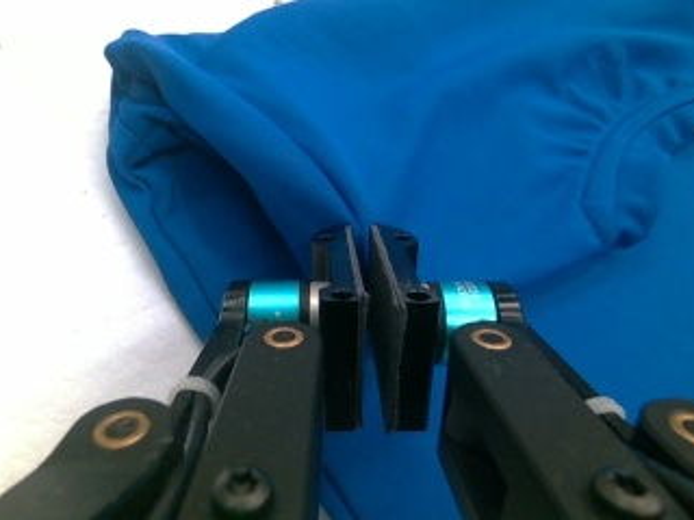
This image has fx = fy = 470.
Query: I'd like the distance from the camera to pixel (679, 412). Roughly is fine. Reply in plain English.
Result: In camera coordinates, pixel (679, 412) has a depth of 0.06 metres.
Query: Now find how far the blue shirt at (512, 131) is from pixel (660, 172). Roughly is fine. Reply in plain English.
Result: Straight-line distance, pixel (660, 172) to the blue shirt at (512, 131): 0.06 metres.
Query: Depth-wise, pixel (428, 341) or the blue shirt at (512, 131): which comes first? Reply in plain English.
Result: Of the blue shirt at (512, 131) and pixel (428, 341), the one nearer the lens is pixel (428, 341).
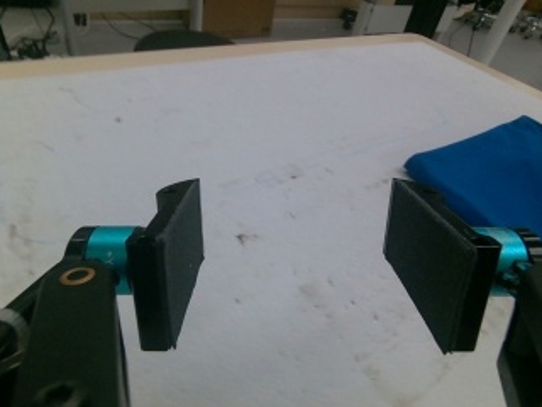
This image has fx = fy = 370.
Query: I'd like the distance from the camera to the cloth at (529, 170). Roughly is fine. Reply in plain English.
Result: In camera coordinates, the cloth at (529, 170) has a depth of 0.33 metres.
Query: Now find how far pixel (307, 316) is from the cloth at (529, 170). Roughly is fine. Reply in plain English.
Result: Straight-line distance, the cloth at (529, 170) to pixel (307, 316): 0.26 metres.
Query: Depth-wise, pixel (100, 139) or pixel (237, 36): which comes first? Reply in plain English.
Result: Of pixel (237, 36) and pixel (100, 139), the one nearer the lens is pixel (100, 139).
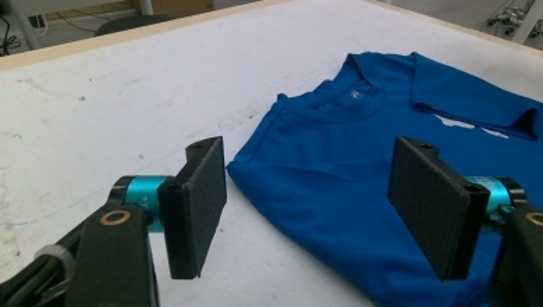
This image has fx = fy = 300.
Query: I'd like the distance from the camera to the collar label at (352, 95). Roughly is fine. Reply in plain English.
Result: In camera coordinates, the collar label at (352, 95) has a depth of 0.29 metres.
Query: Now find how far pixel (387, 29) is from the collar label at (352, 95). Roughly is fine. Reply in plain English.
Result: Straight-line distance, the collar label at (352, 95) to pixel (387, 29): 0.23 metres.
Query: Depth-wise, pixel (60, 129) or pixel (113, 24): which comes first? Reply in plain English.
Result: Of pixel (113, 24) and pixel (60, 129), the one nearer the lens is pixel (60, 129).
